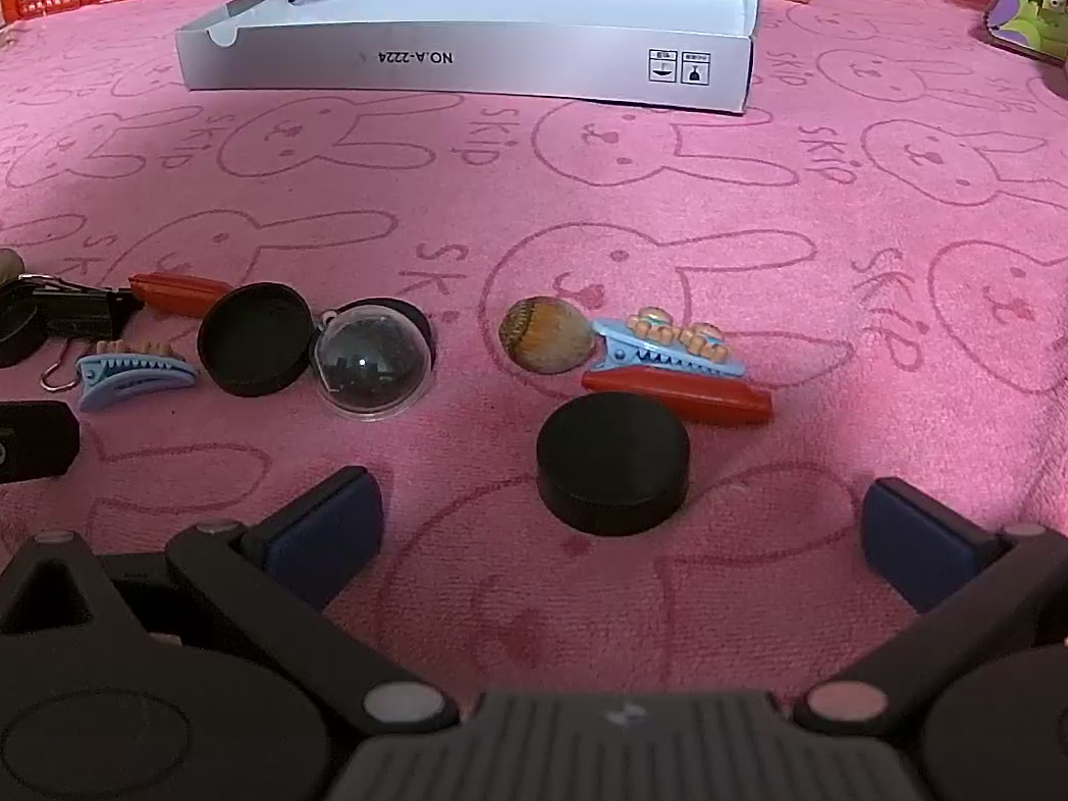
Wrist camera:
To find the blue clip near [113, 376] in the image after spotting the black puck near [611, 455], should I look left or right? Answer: left
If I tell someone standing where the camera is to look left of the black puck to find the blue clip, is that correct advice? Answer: yes
